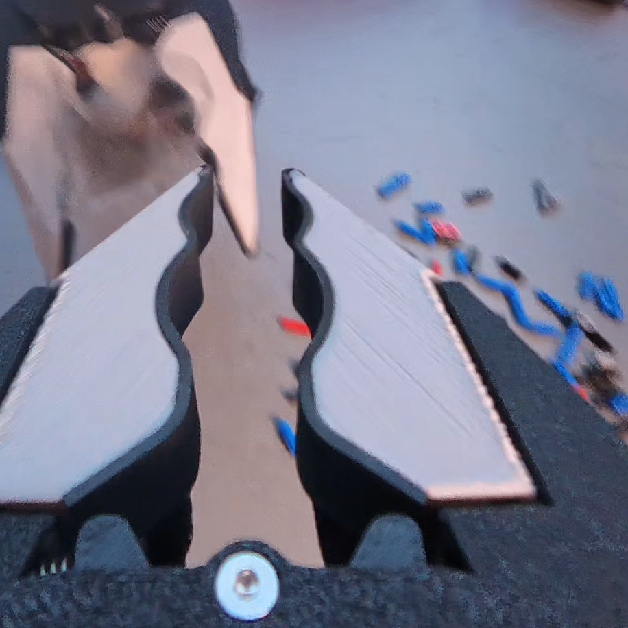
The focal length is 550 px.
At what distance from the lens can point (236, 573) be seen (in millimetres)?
57

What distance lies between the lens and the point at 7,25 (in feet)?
0.655

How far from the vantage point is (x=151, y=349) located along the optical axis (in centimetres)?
8.2

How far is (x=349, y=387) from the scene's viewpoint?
3.16 inches

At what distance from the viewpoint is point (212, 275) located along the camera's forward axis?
29.6 cm

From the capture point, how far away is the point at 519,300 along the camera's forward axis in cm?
31.5

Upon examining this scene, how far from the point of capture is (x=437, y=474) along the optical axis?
0.235 feet

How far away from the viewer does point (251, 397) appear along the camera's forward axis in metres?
0.270

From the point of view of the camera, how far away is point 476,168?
0.363 meters
